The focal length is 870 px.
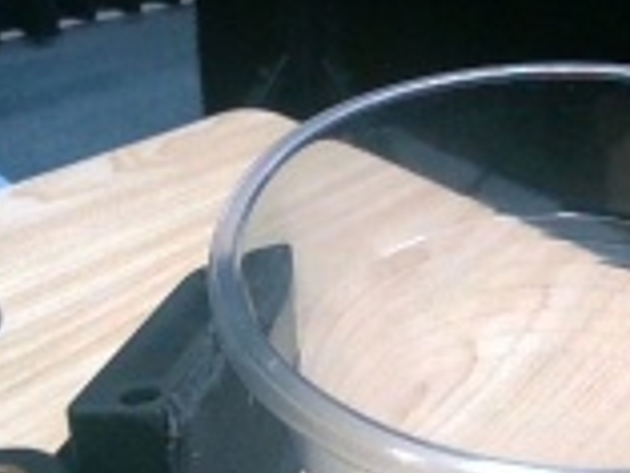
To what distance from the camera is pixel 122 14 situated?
2.614m

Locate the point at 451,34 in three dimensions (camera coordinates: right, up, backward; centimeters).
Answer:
(19.1, 28.0, -120.8)

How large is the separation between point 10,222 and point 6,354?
0.342 feet

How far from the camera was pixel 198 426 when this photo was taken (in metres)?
0.076

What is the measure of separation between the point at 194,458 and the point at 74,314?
328mm

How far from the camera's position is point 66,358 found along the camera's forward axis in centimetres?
36.5

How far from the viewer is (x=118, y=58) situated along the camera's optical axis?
2.307 metres

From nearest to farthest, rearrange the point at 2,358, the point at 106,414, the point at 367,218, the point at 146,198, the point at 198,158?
the point at 106,414 < the point at 367,218 < the point at 2,358 < the point at 146,198 < the point at 198,158

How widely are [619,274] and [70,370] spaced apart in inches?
11.06

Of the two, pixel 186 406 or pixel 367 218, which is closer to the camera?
pixel 186 406

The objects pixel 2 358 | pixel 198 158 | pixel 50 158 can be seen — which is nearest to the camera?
pixel 2 358

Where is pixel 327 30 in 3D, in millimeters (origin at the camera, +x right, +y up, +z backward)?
(24, 311, -1354)

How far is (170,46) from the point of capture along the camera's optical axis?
239.7cm

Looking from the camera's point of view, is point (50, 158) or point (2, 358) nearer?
point (2, 358)

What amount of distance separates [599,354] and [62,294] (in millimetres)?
318

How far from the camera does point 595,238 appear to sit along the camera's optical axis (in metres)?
0.120

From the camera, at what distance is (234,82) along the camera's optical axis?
151.2 cm

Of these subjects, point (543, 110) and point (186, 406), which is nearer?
point (186, 406)

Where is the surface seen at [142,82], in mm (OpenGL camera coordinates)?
(-389, 358, -2175)

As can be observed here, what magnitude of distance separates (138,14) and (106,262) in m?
2.316

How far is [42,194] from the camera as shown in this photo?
18.94 inches

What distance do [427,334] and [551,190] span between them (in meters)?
0.027

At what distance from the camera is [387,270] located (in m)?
0.112
